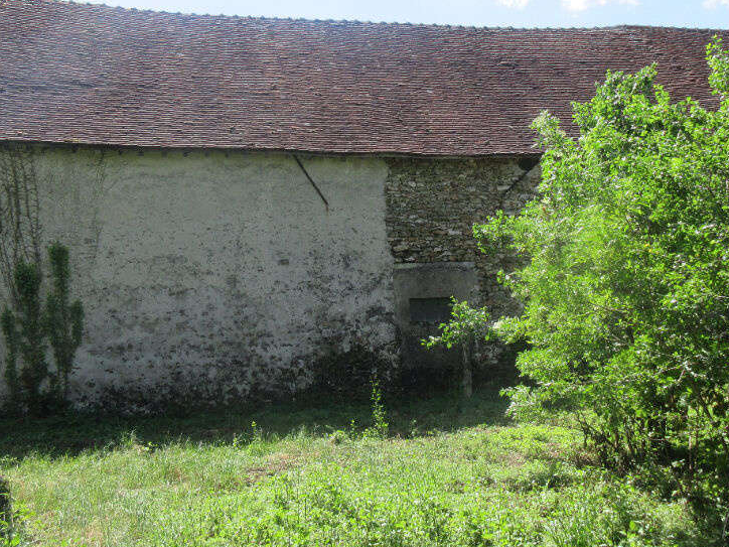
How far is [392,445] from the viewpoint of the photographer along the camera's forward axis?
7.27 m

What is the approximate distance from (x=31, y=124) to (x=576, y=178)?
26.8 feet

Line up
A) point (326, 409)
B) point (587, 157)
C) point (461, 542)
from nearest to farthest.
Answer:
1. point (461, 542)
2. point (587, 157)
3. point (326, 409)

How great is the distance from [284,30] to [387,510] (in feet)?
35.7

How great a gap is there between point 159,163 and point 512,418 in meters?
6.46

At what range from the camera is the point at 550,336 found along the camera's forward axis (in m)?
5.34

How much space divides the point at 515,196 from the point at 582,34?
5.76 meters

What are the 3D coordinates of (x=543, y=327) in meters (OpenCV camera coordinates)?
(1.58, 0.47, 5.54)

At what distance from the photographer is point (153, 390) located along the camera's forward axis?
9679 mm

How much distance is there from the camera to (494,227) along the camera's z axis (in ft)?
19.3

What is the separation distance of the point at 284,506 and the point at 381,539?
999 millimetres

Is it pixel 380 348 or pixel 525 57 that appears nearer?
pixel 380 348

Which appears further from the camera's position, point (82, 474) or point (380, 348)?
point (380, 348)

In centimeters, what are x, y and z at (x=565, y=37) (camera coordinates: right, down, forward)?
(451, -529, 1377)

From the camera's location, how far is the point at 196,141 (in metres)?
9.76

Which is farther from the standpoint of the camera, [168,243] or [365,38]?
[365,38]

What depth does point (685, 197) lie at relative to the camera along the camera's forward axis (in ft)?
14.6

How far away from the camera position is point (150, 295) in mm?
9713

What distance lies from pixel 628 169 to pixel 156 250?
720 centimetres

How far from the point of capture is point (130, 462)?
22.8 ft

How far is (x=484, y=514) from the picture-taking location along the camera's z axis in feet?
15.4

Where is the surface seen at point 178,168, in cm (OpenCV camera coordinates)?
(-292, -166, 990)

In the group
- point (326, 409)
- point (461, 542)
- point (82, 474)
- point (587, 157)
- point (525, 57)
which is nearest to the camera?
point (461, 542)
